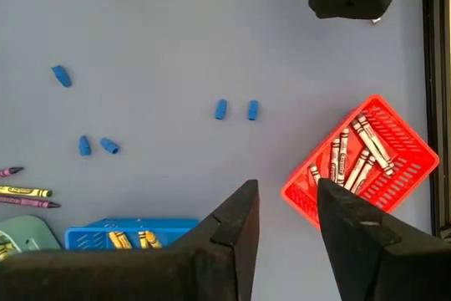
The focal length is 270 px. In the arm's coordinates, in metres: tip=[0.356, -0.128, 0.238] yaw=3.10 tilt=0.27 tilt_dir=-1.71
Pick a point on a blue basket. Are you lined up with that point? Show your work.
Blue basket: pixel (87, 237)
Where the gripper would land: (264, 146)
Offset right in the picture ≈ -0.213 m
Offset up in the picture ≈ -0.107 m
Picture right, in the arm's axes = (cos(yaw), sin(yaw)) = (cos(3.10), sin(3.10)) = (-0.999, 0.042)
Picture up, in the arm's axes = (-sin(yaw), cos(yaw)) = (-0.042, -0.999)
Move = offset right * picture right + offset up * picture up = -0.213 * (-0.999, 0.042) + (-0.107) * (-0.042, -0.999) = (0.217, 0.098) m
Goal = tip + move = (0.356, -0.128) + (0.217, 0.098) = (0.573, -0.030) m
Distance to move = sqrt(0.217^2 + 0.098^2) = 0.238 m
Lined up (within 0.02 m)? 0.238 >= 0.02, so no
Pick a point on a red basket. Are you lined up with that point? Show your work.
Red basket: pixel (385, 189)
Where the gripper would land: (264, 146)
Offset right in the picture ≈ 0.149 m
Offset up in the picture ≈ -0.051 m
Picture right, in the arm's axes = (cos(yaw), sin(yaw)) = (cos(3.10), sin(3.10)) = (-0.999, 0.042)
Picture up, in the arm's axes = (-sin(yaw), cos(yaw)) = (-0.042, -0.999)
Move = offset right * picture right + offset up * picture up = 0.149 * (-0.999, 0.042) + (-0.051) * (-0.042, -0.999) = (-0.147, 0.057) m
Goal = tip + move = (0.356, -0.128) + (-0.147, 0.057) = (0.209, -0.071) m
Distance to move = sqrt((-0.147)^2 + 0.057^2) = 0.158 m
Lined up (within 0.02 m)? 0.158 >= 0.02, so no
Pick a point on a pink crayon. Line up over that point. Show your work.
Pink crayon: pixel (8, 171)
Where the gripper would land: (264, 146)
Offset right in the picture ≈ -0.315 m
Offset up in the picture ≈ -0.031 m
Picture right, in the arm's axes = (cos(yaw), sin(yaw)) = (cos(3.10), sin(3.10)) = (-0.999, 0.042)
Picture up, in the arm's axes = (-sin(yaw), cos(yaw)) = (-0.042, -0.999)
Move = offset right * picture right + offset up * picture up = -0.315 * (-0.999, 0.042) + (-0.031) * (-0.042, -0.999) = (0.316, 0.018) m
Goal = tip + move = (0.356, -0.128) + (0.316, 0.018) = (0.672, -0.110) m
Distance to move = sqrt(0.316^2 + 0.018^2) = 0.317 m
Lined up already (within 0.02 m)? 0.317 >= 0.02, so no
